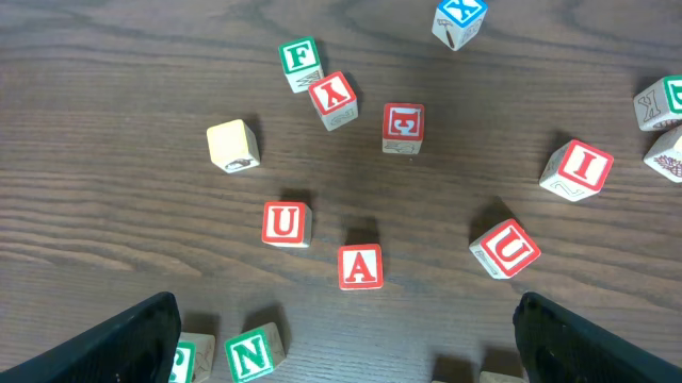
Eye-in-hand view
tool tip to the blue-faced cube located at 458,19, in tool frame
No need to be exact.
Right: 4 in, then up: 3 in, then forward: 9 in.
